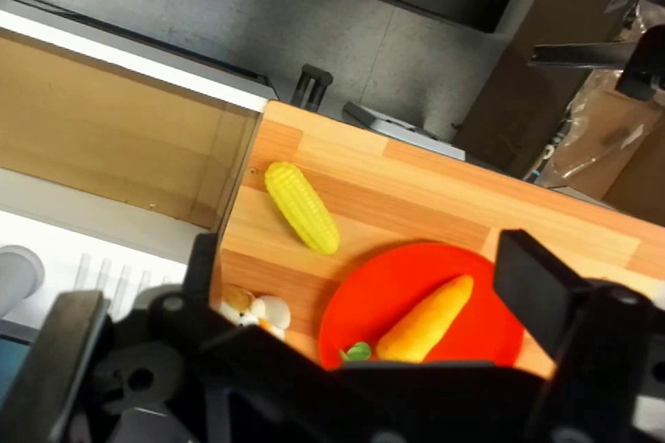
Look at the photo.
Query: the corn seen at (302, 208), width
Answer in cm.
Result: 3.4 cm
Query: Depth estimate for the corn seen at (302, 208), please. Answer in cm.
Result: 41.7 cm
